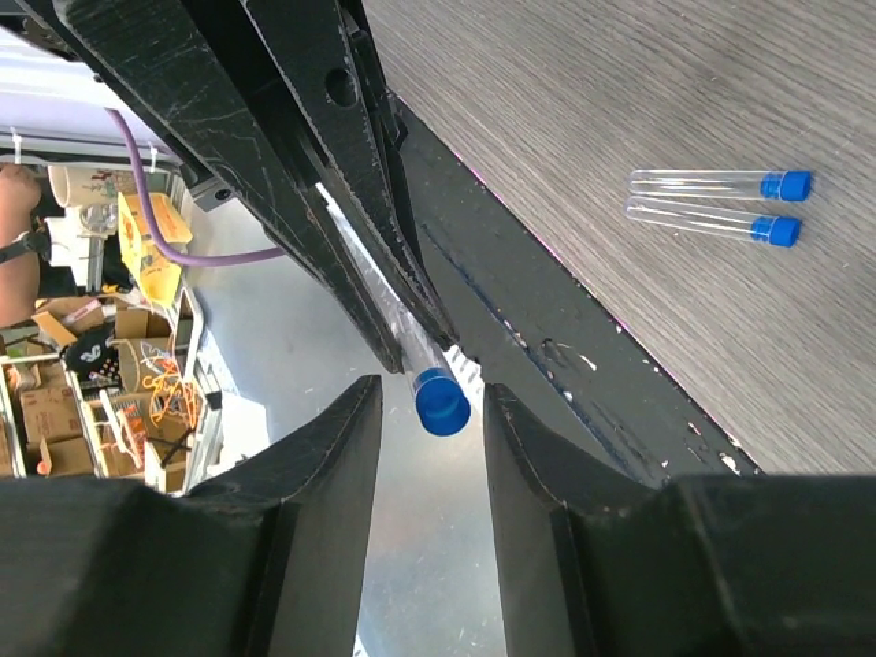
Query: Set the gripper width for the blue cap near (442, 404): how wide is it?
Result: Best guess: 0.5 in.
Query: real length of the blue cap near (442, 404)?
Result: close to 0.7 in
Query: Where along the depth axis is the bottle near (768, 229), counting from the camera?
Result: 9.4 in or so.
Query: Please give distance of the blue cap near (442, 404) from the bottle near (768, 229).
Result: Straight line: 7.6 in.
